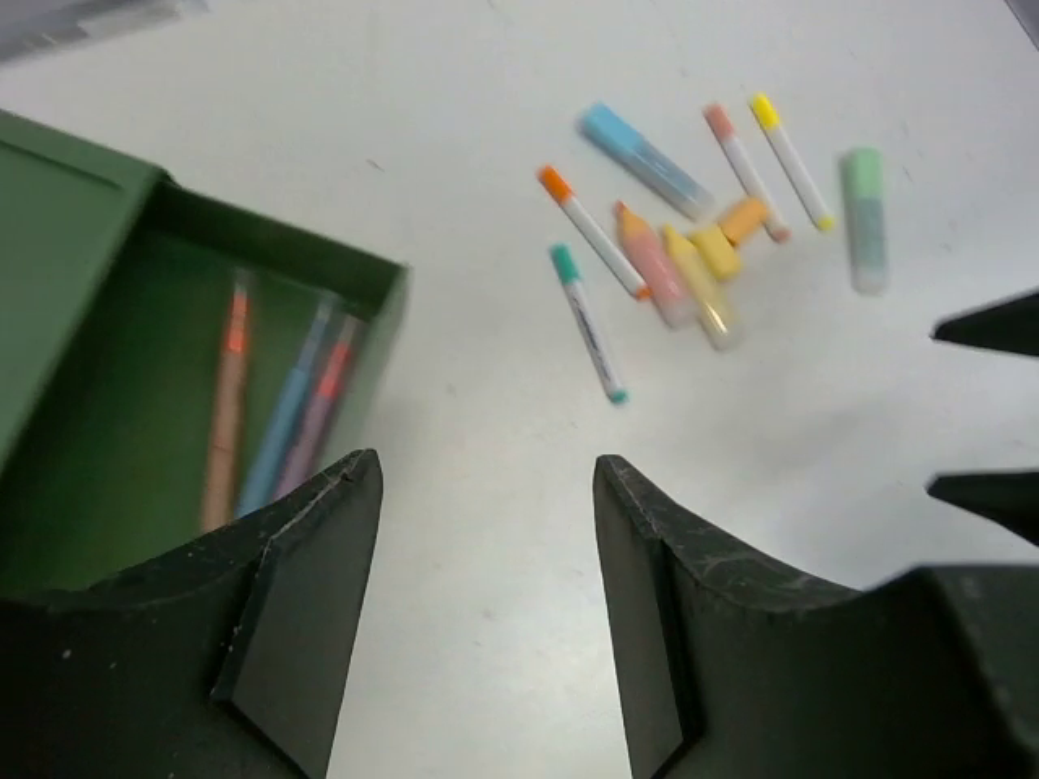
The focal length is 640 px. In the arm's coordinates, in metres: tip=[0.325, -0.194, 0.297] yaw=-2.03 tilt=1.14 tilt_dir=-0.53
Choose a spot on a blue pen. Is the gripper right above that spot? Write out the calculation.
Blue pen: pixel (607, 130)
Spot straight below the gripper: (439, 525)
Error right in the image: about 0.118 m
Error up in the image: about 0.290 m
Image right, in the arm's axes = (cos(yaw), sin(yaw)) = (cos(-2.03), sin(-2.03)) = (-0.443, -0.896)
Image up, in the arm's axes = (-sin(yaw), cos(yaw)) = (0.896, -0.443)
Move = error right * image right + error up * image up = 0.118 * (-0.443, -0.896) + 0.290 * (0.896, -0.443) = (0.208, -0.234) m
Target = tip + move = (0.325, -0.194) + (0.208, -0.234) = (0.533, -0.428) m
Length of the move = sqrt(0.208^2 + (-0.234)^2) = 0.313 m
Lined up (within 0.02 m)? 0.313 >= 0.02, so no
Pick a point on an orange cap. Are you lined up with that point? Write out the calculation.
Orange cap: pixel (549, 177)
Spot straight below the gripper: (439, 525)
Error right in the image: about 0.075 m
Error up in the image: about 0.255 m
Image right, in the arm's axes = (cos(yaw), sin(yaw)) = (cos(-2.03), sin(-2.03)) = (-0.443, -0.896)
Image up, in the arm's axes = (-sin(yaw), cos(yaw)) = (0.896, -0.443)
Move = error right * image right + error up * image up = 0.075 * (-0.443, -0.896) + 0.255 * (0.896, -0.443) = (0.195, -0.180) m
Target = tip + move = (0.325, -0.194) + (0.195, -0.180) = (0.520, -0.374) m
Length of the move = sqrt(0.195^2 + (-0.180)^2) = 0.265 m
Lined up (within 0.02 m)? 0.265 >= 0.02, so no
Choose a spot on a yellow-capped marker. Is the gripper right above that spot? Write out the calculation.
Yellow-capped marker: pixel (719, 320)
Spot straight below the gripper: (439, 525)
Error right in the image: about 0.198 m
Error up in the image: about 0.146 m
Image right, in the arm's axes = (cos(yaw), sin(yaw)) = (cos(-2.03), sin(-2.03)) = (-0.443, -0.896)
Image up, in the arm's axes = (-sin(yaw), cos(yaw)) = (0.896, -0.443)
Move = error right * image right + error up * image up = 0.198 * (-0.443, -0.896) + 0.146 * (0.896, -0.443) = (0.043, -0.242) m
Target = tip + move = (0.325, -0.194) + (0.043, -0.242) = (0.368, -0.436) m
Length of the move = sqrt(0.043^2 + (-0.242)^2) = 0.246 m
Lined up (within 0.02 m)? 0.246 >= 0.02, so no
